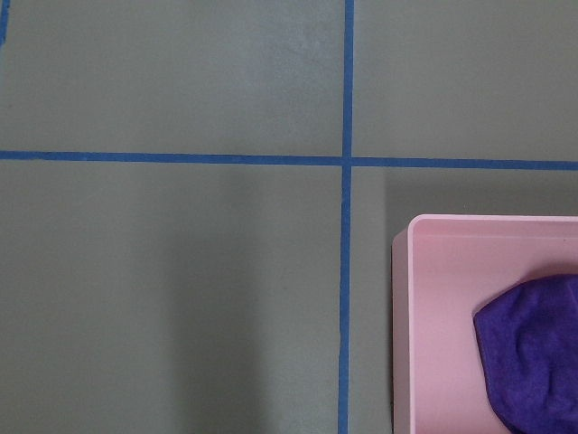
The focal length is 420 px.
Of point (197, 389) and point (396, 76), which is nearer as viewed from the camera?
point (197, 389)

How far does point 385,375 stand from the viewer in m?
0.434

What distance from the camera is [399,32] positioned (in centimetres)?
47.3

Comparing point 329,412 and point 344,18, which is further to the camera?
point 344,18

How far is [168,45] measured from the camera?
47.8 centimetres

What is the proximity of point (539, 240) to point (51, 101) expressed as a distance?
558mm

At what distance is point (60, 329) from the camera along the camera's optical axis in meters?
0.446

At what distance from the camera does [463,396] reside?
1.400 feet

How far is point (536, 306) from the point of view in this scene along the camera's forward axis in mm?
410

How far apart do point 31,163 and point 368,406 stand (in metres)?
0.452

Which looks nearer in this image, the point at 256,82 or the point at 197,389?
the point at 197,389

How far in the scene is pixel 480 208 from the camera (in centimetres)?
45.0

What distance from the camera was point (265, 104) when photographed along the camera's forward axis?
18.42 inches

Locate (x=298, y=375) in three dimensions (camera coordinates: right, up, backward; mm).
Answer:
(9, -167, -436)

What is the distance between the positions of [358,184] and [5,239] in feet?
1.289

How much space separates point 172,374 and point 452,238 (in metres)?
0.329

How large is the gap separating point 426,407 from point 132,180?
1.292 ft

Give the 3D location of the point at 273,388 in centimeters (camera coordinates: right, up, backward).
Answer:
(-1.8, -18.0, -43.5)

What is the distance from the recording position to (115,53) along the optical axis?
0.479 m

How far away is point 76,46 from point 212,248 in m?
0.284

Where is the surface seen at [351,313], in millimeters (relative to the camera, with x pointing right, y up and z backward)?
(65, -103, -441)
